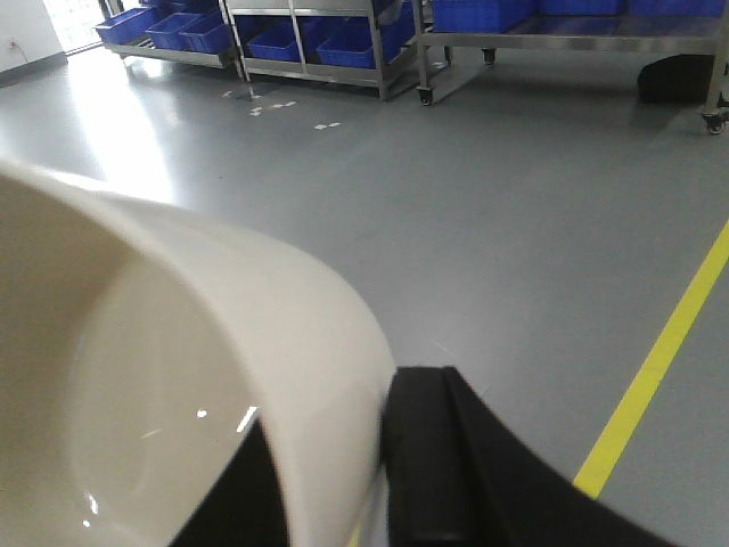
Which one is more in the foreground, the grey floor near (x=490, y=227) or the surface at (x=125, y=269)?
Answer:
the surface at (x=125, y=269)
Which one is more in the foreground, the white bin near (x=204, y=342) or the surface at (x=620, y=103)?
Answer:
the white bin near (x=204, y=342)
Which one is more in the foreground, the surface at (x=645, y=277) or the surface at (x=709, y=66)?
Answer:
the surface at (x=645, y=277)
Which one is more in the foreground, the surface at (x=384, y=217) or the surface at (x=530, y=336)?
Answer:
the surface at (x=530, y=336)
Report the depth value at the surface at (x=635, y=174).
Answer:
2.09 m
